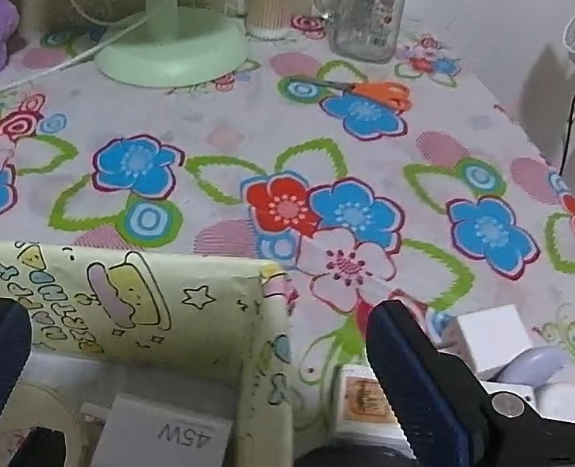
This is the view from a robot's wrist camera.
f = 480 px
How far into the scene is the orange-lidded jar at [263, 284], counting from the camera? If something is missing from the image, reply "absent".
absent
Give the pixel coordinates of the yellow cartoon-print box. If something is missing from the image, reply "absent".
[123, 290]
what is distance of the white cube adapter to the camera
If something is missing from the image, reply "absent".
10 in.
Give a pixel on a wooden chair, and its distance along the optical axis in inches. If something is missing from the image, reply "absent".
absent
Where in the image can you see a small printed box? If something is missing from the image, reply "absent".
[367, 405]
